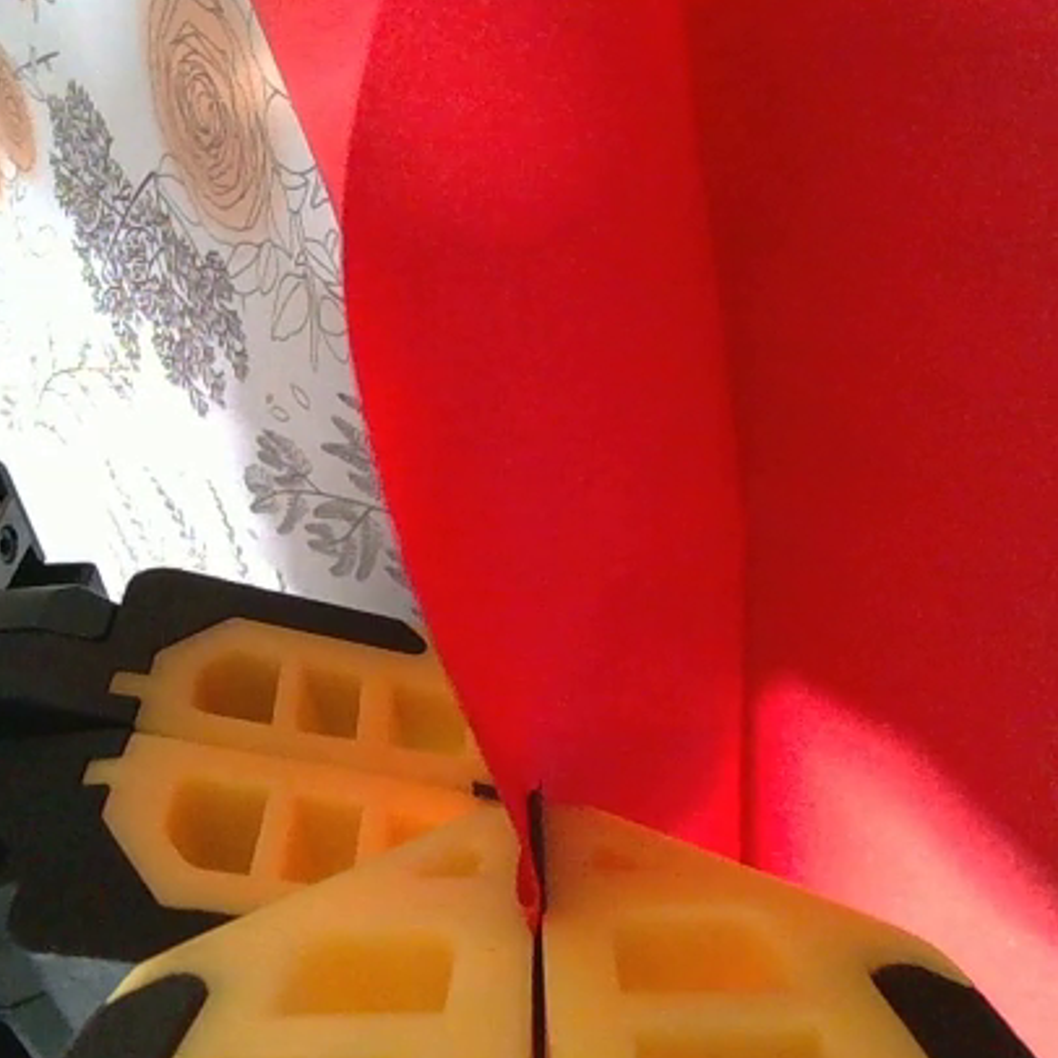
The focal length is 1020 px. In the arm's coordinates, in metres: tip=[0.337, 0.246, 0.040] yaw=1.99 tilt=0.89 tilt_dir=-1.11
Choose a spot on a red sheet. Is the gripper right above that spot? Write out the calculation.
Red sheet: at (848, 360)
Spot straight below the gripper: (671, 762)
Offset right in the image ≈ 0.008 m
Offset up in the image ≈ 0.043 m
Image right, in the arm's axes = (cos(yaw), sin(yaw)) = (cos(1.99), sin(1.99)) = (-0.407, 0.913)
Image up, in the arm's axes = (-sin(yaw), cos(yaw)) = (-0.913, -0.407)
Move = offset right × image right + offset up × image up = 0.008 × (-0.407, 0.913) + 0.043 × (-0.913, -0.407) = (-0.043, -0.010) m
Target = tip + move = (0.337, 0.246) + (-0.043, -0.010) = (0.294, 0.236) m
Distance to move = √((-0.043)² + (-0.010)²) = 0.044 m
Lined up (within 0.02 m)? 0.044 ≥ 0.02, so no
